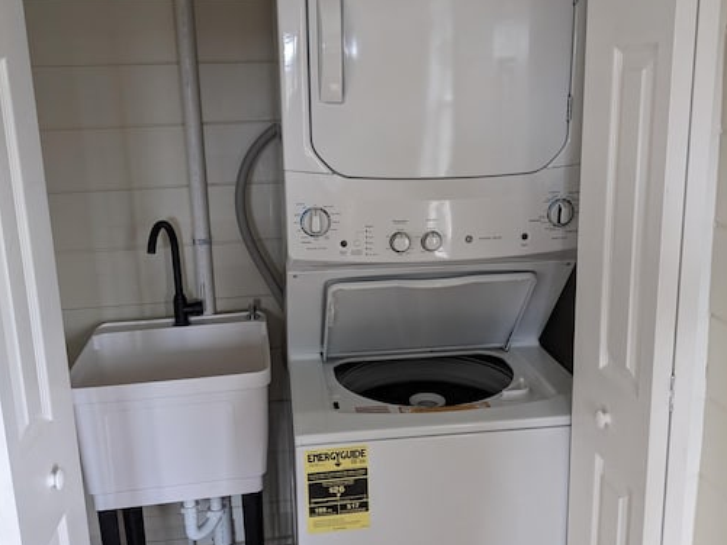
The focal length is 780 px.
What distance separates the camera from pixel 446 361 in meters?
2.08

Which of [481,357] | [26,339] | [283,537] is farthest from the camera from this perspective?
[283,537]

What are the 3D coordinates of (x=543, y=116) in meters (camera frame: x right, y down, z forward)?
(0.40, -0.34, 1.70)

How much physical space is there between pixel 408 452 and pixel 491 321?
0.49 meters

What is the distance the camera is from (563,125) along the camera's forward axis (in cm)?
172

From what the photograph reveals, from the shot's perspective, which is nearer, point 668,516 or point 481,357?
point 668,516

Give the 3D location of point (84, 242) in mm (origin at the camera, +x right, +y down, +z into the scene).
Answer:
(-812, -87, 2303)

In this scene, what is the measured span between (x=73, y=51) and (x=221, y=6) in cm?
42

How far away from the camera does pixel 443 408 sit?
69.8 inches

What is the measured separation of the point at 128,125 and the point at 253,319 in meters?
0.66

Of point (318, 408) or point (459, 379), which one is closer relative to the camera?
point (318, 408)

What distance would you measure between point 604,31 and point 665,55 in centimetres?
24

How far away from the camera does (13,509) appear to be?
3.45 feet

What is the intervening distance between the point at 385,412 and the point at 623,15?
0.95 m

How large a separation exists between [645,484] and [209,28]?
1.64 meters

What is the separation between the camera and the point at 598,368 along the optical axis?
4.90 ft

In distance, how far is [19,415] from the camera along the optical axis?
1135 mm

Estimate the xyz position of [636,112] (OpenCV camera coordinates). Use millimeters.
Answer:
(451, -265, 1276)

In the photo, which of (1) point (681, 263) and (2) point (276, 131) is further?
(2) point (276, 131)

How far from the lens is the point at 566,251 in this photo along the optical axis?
5.93 ft

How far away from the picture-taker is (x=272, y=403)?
2.47m

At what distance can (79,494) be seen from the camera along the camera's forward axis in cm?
144

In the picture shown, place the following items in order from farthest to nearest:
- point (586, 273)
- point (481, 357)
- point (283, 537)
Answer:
1. point (283, 537)
2. point (481, 357)
3. point (586, 273)
